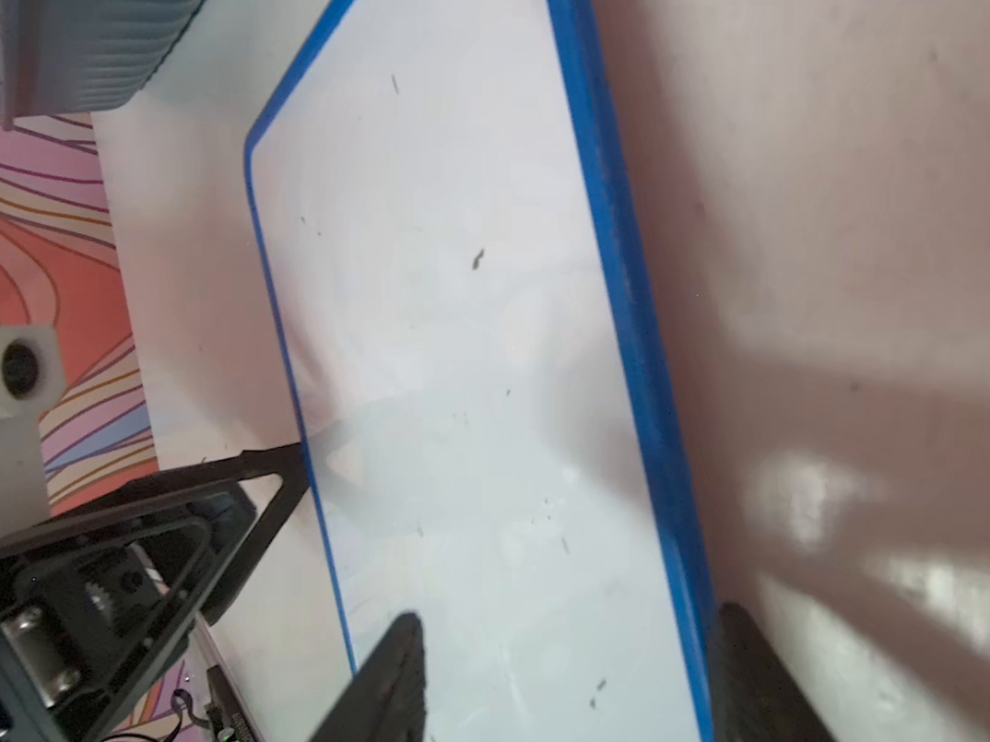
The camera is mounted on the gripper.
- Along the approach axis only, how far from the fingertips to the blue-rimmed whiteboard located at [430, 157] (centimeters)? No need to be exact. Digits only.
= 8
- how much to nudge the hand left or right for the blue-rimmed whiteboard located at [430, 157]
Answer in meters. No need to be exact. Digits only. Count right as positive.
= -0.03
